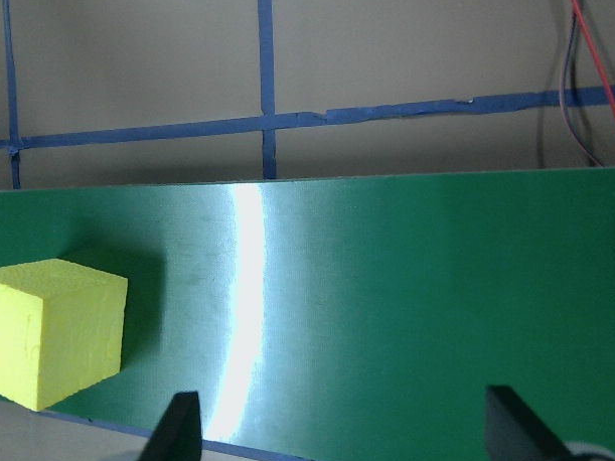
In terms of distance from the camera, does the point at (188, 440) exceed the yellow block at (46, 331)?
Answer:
no
